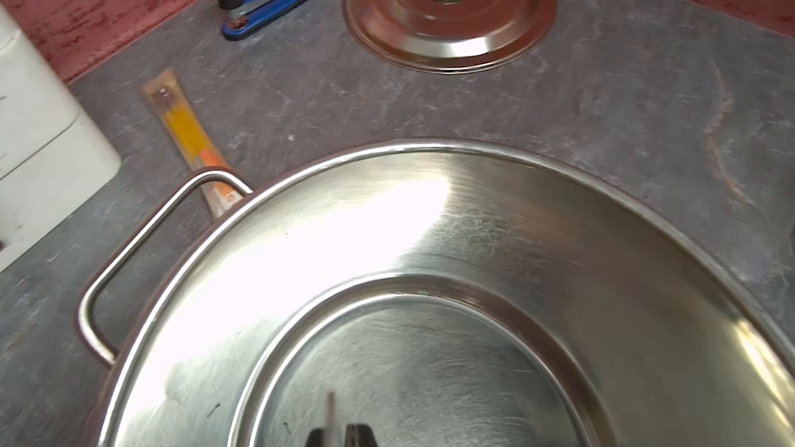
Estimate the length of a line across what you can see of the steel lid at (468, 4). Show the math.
Real size: about 26.3 cm
Edges: (343, 4), (556, 4)
Size in the image = 556 - 343 = 213 px
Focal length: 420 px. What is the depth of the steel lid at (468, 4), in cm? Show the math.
Distance from the camera = focal length * real size / size in the image = 420 * 26.3 / 213 = 51.9 cm
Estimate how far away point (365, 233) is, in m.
0.270
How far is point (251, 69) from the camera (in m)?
0.505
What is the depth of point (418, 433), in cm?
29.3
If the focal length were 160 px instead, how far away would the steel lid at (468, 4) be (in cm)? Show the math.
Distance from the camera = focal length * real size / size in the image = 160 * 26.3 / 213 = 19.8 cm
